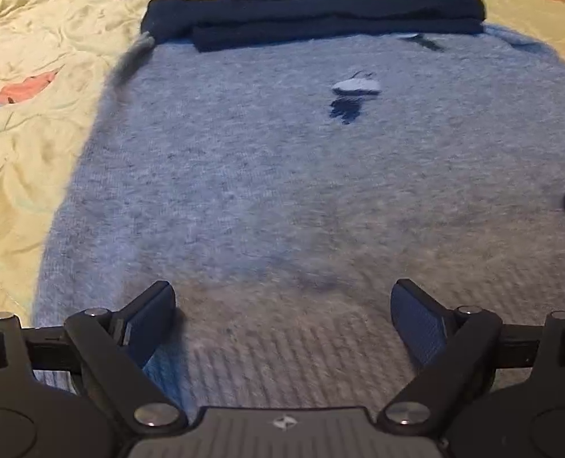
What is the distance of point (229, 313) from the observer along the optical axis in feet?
0.502

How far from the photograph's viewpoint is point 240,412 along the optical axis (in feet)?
0.208

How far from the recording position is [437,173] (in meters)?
0.210

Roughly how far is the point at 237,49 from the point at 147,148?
16.3 centimetres

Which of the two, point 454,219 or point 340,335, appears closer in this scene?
point 340,335

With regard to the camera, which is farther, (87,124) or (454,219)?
(87,124)

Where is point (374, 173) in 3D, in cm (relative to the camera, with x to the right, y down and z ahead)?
(4.7, -2.8, 21.1)

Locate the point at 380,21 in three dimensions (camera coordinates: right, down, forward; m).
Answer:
(0.101, -0.212, 0.396)

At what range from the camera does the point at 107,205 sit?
7.72 inches

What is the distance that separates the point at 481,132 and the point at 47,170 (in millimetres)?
263

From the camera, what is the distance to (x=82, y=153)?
228 mm

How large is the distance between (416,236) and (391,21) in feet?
1.027

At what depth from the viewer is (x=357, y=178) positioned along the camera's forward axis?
0.684 feet

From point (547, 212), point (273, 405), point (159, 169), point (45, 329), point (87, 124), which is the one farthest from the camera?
point (87, 124)

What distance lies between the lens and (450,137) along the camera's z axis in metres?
0.234

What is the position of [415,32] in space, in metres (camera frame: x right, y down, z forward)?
(0.136, -0.196, 0.385)

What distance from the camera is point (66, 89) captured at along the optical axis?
0.302m

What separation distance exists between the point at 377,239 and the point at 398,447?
12.8 centimetres

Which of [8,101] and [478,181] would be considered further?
[8,101]

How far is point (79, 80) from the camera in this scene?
31.2cm

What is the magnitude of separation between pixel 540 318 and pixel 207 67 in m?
0.284

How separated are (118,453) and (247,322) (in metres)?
0.098

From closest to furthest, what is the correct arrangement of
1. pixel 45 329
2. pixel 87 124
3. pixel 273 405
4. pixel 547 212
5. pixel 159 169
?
pixel 45 329
pixel 273 405
pixel 547 212
pixel 159 169
pixel 87 124
